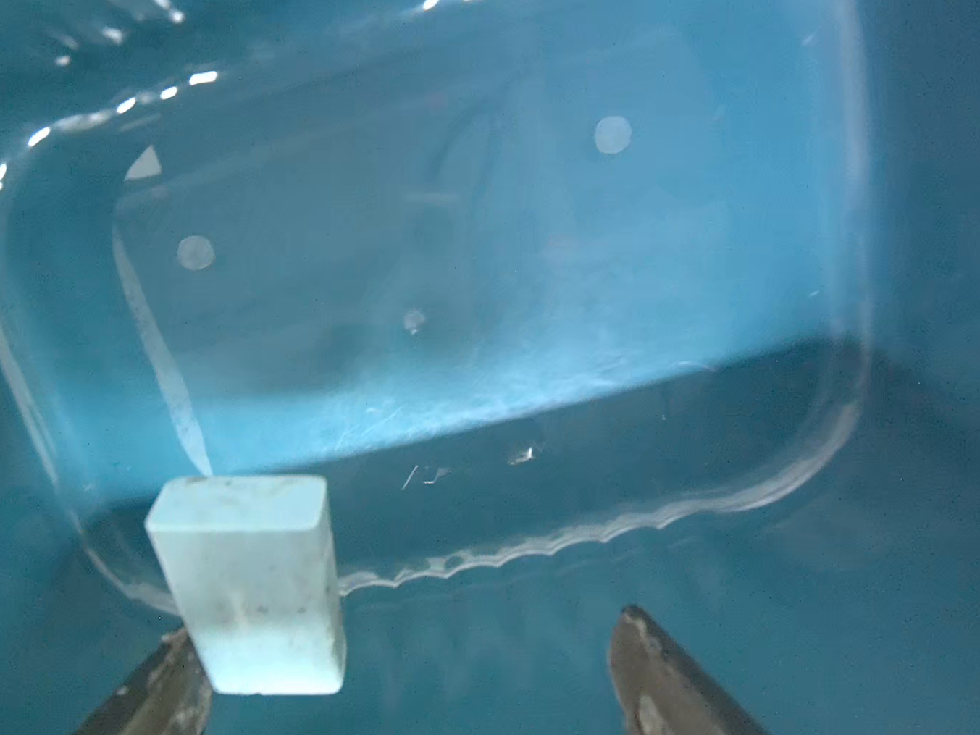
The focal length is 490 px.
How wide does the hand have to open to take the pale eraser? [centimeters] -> About 2.7 centimetres
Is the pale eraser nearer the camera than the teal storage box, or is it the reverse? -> The pale eraser
